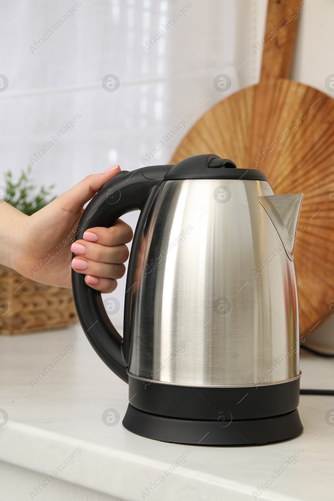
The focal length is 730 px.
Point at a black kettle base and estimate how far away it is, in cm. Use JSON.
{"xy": [213, 429], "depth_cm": 58.9}
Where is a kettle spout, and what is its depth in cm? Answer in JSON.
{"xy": [284, 217], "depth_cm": 62.0}
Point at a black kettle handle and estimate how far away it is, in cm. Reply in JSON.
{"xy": [105, 216], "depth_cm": 66.0}
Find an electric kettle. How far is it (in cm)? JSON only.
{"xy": [202, 302], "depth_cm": 58.8}
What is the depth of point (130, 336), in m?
0.63
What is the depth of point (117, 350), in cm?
66.1
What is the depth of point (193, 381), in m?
0.58
